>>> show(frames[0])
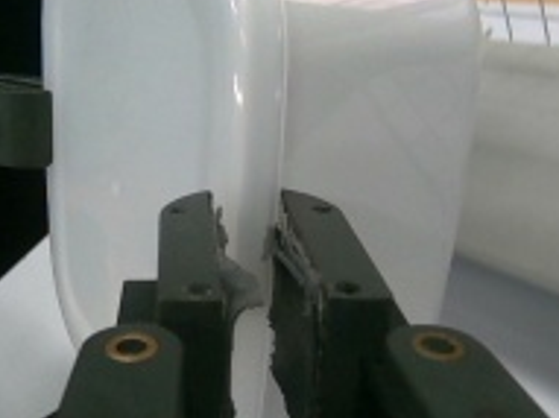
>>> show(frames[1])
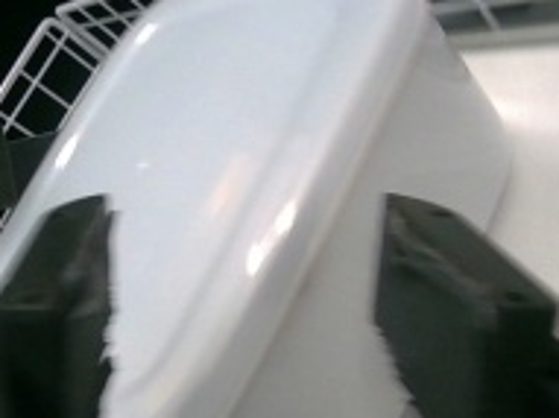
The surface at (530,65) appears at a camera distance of 41.3 cm.
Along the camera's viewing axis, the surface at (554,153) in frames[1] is 37.3 cm out.
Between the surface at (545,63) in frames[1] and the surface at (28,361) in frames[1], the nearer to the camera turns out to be the surface at (28,361) in frames[1].
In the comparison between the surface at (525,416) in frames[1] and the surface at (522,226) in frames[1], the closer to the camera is the surface at (525,416) in frames[1].
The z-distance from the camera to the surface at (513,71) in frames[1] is 41.9 cm.
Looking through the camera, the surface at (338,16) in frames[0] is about 13.6 cm away.
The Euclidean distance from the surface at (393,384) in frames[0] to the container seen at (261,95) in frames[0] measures 5.9 cm.
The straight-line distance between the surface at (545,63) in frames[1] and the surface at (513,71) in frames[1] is 1.9 cm.
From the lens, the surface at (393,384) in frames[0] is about 7.0 cm away.
